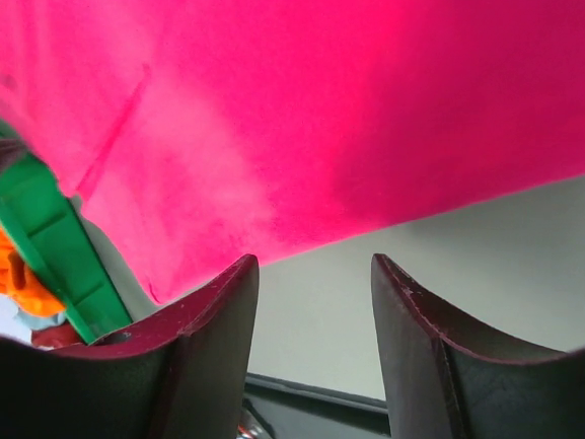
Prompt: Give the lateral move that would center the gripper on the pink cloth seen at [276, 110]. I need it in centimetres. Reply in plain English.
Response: Roughly 1.4 centimeters to the left.

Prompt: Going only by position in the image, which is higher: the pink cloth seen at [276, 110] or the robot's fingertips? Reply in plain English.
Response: The pink cloth seen at [276, 110] is higher in the image.

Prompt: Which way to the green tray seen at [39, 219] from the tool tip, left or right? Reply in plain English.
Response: It's left for the green tray.

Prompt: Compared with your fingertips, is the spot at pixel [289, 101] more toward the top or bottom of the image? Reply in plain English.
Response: The spot at pixel [289, 101] is nearer the top of the image than the fingertips.

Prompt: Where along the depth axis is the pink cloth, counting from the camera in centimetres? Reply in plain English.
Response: Depth: 15.1 centimeters.

